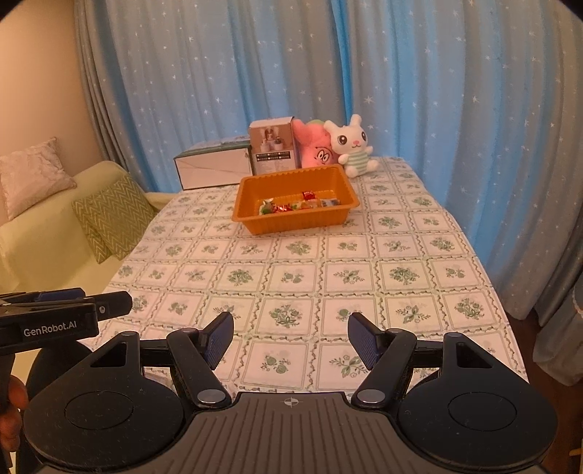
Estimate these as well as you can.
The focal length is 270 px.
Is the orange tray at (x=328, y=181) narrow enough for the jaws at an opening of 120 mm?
nope
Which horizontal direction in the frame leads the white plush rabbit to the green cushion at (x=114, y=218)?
left
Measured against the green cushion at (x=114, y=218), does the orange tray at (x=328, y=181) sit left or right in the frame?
right
